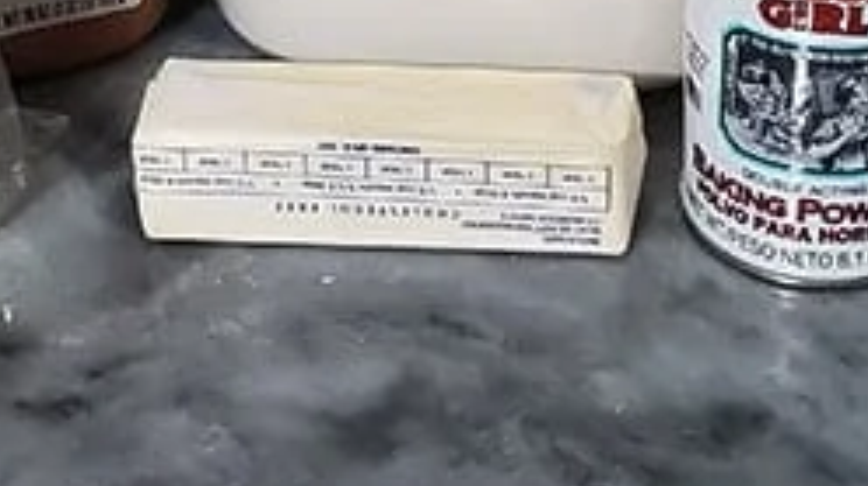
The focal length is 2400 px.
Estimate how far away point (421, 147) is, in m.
0.63
